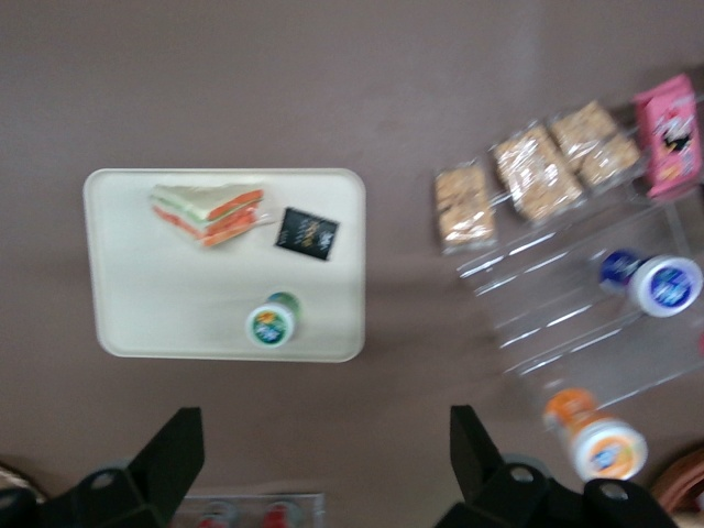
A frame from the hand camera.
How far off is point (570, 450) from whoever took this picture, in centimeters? Point (570, 450) appears at a camera distance of 38.6 cm.
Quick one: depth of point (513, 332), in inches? The camera sees point (513, 332) at a depth of 23.2 in.
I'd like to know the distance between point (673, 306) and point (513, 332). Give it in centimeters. Going straight from point (673, 306) to point (513, 332) covers 21.0 cm.
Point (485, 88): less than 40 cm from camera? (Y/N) N
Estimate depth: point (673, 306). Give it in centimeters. The range from the camera to point (673, 306) is 40.8 cm.
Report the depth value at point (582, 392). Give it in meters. In this image, the depth of point (582, 392) is roughly 0.435 m.
